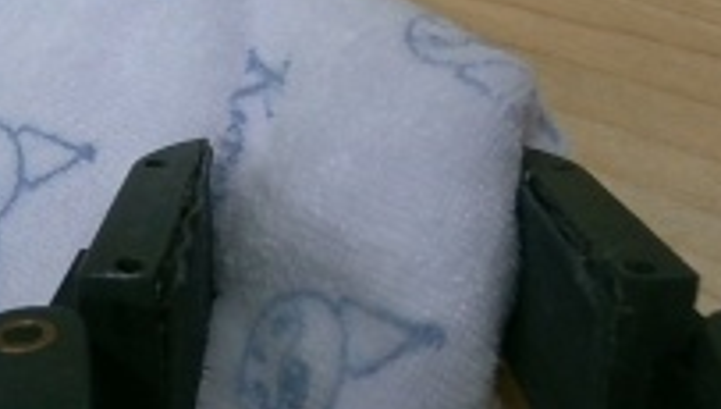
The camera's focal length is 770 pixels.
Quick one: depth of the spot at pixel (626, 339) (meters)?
The depth is 0.070 meters.

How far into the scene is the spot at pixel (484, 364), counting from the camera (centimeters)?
About 7.5 centimeters from the camera.

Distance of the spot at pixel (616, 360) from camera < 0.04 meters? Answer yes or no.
no

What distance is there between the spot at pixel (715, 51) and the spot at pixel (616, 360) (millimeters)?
Approximately 75 millimeters.

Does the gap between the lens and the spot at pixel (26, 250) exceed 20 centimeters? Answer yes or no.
no

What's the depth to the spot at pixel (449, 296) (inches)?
Somewhere near 3.3 inches.

